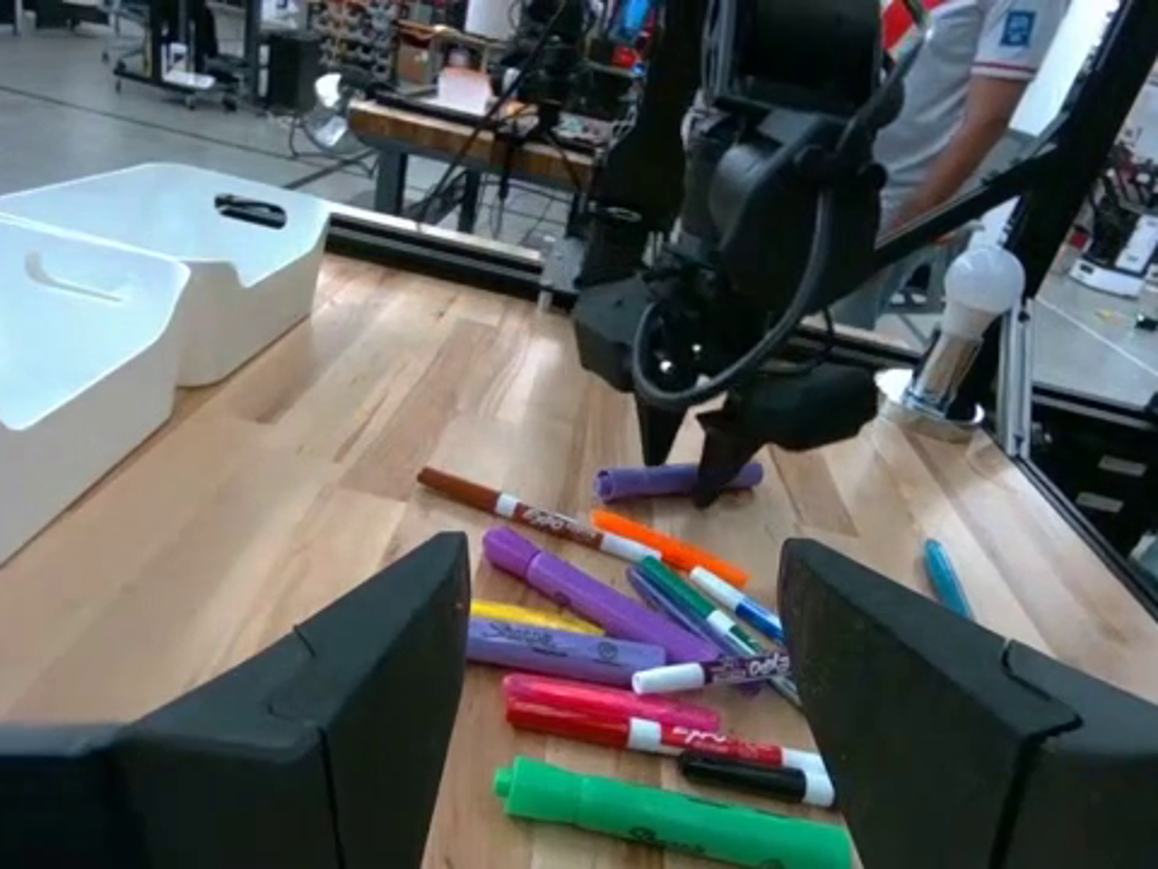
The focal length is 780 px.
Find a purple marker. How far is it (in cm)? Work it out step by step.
Pixel: (546, 570)
Edge pixels: (483, 539), (699, 661)
Span in pixels = sqrt((699 - 483)^2 + (661 - 539)^2) = 248 px
True span ≈ 11.5 cm
Distance from the camera = focal length * true span / span in pixels = 780 * 11.5 / 248 = 36.2 cm
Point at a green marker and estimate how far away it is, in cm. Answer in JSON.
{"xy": [722, 831], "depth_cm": 25.4}
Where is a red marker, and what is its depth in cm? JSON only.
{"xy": [638, 735], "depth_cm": 28.9}
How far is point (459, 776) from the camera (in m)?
0.270
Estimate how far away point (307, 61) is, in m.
4.554
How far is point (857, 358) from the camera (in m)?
0.758
